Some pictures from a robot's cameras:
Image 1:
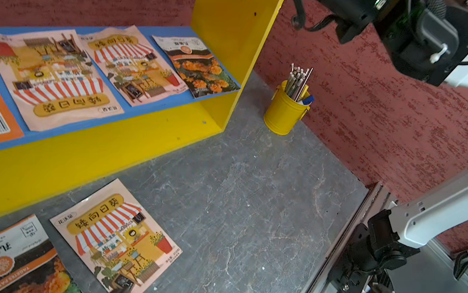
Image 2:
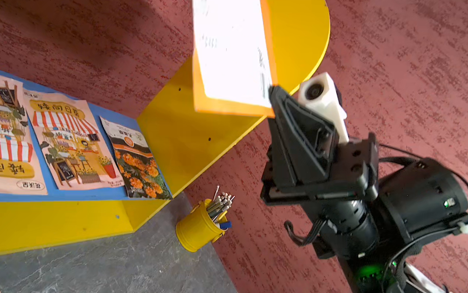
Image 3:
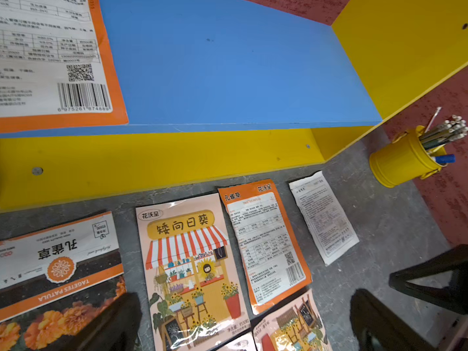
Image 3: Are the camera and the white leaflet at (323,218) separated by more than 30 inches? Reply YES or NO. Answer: NO.
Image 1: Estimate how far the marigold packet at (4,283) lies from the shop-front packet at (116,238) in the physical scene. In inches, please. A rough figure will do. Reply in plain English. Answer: The marigold packet at (4,283) lies at a distance from the shop-front packet at (116,238) of about 5 inches.
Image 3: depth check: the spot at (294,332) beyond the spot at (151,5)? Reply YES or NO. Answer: YES.
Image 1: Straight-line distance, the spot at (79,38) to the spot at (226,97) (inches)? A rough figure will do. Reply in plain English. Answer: The distance of the spot at (79,38) from the spot at (226,97) is about 11 inches.
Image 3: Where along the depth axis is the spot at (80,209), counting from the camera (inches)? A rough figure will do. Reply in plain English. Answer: The range from the camera to the spot at (80,209) is 11 inches.
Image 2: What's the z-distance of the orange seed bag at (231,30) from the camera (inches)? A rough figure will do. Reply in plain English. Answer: The picture puts the orange seed bag at (231,30) at a depth of 7 inches.
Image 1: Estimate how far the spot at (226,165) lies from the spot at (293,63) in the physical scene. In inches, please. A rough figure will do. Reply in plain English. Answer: A string stretched from the spot at (293,63) to the spot at (226,165) would measure 18 inches.
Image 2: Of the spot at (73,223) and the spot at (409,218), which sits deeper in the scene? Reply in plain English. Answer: Out of the spot at (73,223) and the spot at (409,218), the one further from the camera is the spot at (73,223).
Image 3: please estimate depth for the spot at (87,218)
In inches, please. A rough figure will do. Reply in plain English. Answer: The depth of the spot at (87,218) is 10 inches.
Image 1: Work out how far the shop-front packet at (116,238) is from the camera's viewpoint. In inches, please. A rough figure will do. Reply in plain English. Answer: The depth of the shop-front packet at (116,238) is 16 inches.
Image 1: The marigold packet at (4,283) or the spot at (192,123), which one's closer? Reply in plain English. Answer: In the depth comparison of the spot at (192,123) and the marigold packet at (4,283), the closer one is the marigold packet at (4,283).
